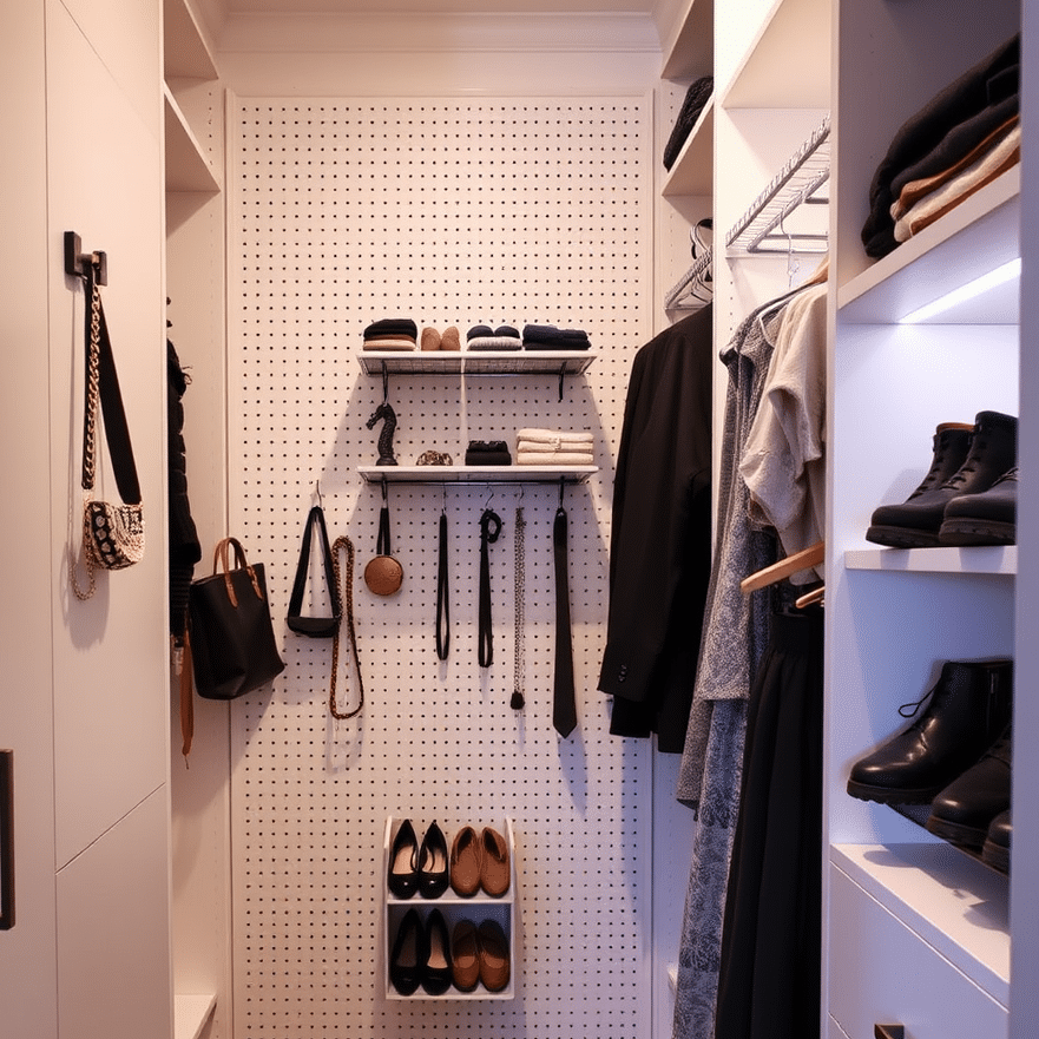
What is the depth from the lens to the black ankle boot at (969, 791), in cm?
118.1
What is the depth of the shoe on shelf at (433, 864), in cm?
281.6
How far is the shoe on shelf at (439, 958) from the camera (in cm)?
278.3
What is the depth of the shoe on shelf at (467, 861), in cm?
279.3
